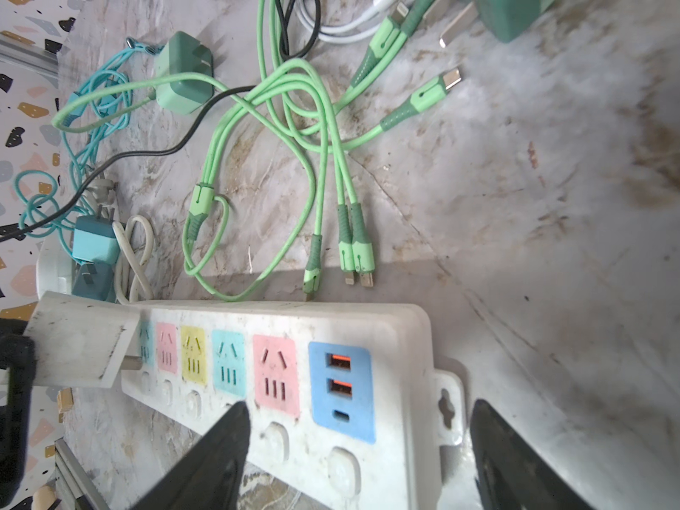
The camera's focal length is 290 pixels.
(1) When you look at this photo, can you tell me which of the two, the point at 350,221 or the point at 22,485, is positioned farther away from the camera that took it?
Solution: point at 22,485
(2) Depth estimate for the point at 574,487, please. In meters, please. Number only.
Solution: 0.09
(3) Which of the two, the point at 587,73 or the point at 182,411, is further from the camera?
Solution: point at 182,411
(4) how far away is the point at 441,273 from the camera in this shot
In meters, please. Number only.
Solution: 0.12
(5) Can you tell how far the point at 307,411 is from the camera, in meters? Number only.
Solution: 0.13
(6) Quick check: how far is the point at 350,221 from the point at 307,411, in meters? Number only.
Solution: 0.09
